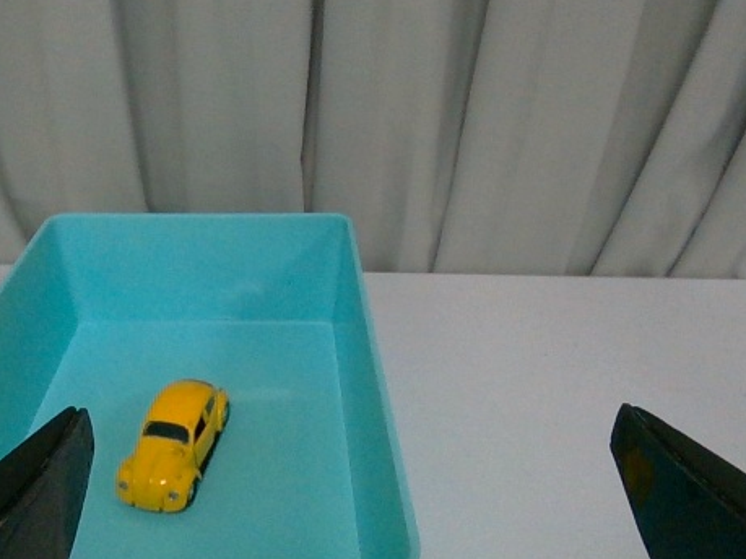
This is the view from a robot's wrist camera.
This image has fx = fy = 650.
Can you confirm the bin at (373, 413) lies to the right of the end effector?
yes
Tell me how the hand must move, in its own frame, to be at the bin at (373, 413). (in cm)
right by 3.7 cm, down by 15.6 cm, forward by 17.3 cm
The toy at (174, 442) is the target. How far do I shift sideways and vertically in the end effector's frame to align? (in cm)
left by 7.2 cm, down by 20.2 cm
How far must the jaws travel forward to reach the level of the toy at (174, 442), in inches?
7.9 in
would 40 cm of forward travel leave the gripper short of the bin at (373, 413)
no
